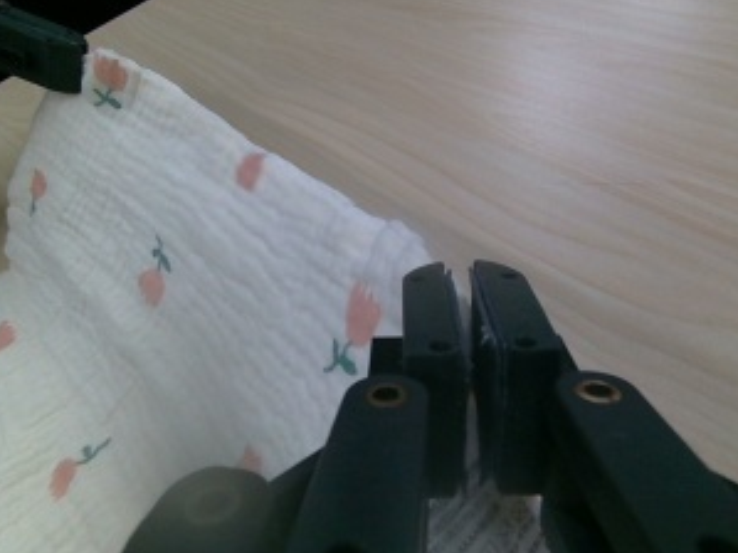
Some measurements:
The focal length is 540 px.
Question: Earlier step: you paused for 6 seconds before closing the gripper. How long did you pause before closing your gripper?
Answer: 6 seconds

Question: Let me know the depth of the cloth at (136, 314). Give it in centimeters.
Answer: Maybe 23.8 centimetres.

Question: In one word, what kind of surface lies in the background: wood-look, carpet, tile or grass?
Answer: Wood-look

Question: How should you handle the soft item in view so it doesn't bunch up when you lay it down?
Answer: Grip its edges and keep it taut

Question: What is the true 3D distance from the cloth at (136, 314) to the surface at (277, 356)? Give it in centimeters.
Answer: Somewhere around 8.8 centimetres.

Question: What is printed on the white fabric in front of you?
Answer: Pinkish flowers with green stems

